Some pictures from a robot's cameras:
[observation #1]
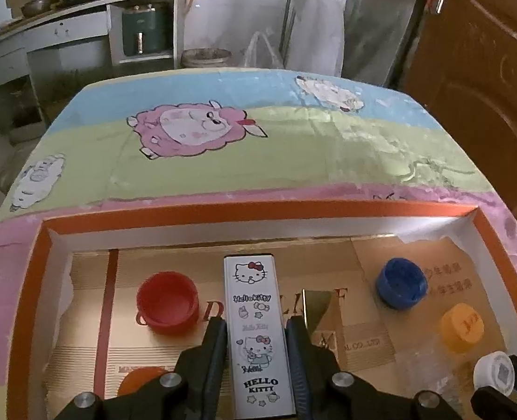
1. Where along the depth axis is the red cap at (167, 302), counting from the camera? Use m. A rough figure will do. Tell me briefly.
It's about 0.13 m away.
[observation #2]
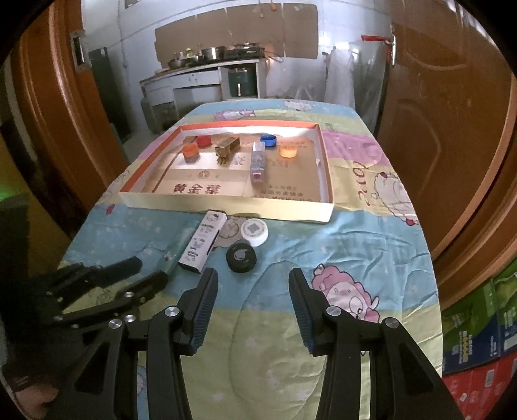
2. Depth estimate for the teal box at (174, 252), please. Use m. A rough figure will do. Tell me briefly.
I'd estimate 0.20 m.
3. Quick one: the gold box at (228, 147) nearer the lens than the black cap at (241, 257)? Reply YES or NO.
NO
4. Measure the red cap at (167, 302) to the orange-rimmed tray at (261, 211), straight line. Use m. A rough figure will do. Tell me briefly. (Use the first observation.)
Close to 0.07 m.
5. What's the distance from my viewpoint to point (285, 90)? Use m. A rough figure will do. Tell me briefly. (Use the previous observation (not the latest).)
It's 0.34 m away.
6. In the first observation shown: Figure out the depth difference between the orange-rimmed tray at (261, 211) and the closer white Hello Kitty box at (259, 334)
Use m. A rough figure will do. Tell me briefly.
0.04 m, approximately.
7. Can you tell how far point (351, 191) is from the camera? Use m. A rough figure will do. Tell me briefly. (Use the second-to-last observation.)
Looks like 0.22 m.
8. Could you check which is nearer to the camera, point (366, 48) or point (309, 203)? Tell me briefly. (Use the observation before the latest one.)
Going with point (309, 203).
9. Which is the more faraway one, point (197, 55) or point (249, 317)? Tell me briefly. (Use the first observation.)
Looks like point (197, 55).
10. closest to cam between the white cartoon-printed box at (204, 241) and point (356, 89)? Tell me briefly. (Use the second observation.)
Going with the white cartoon-printed box at (204, 241).
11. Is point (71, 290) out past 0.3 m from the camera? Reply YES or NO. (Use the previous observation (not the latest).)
NO
